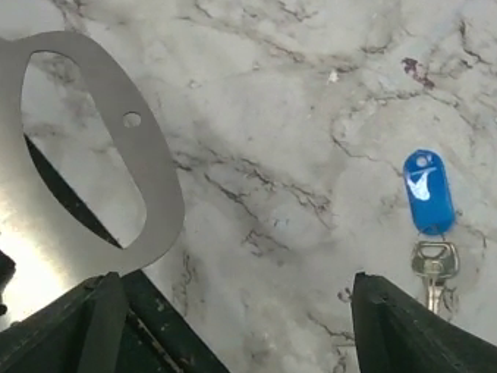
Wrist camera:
The sideways direction that takes the gripper away from the tiny blue-headed key near [425, 178] is left.
Seen from the camera, the offset of the silver key near [436, 263] from the tiny blue-headed key near [425, 178] is 4 millimetres right, 47 millimetres down and 4 millimetres back.
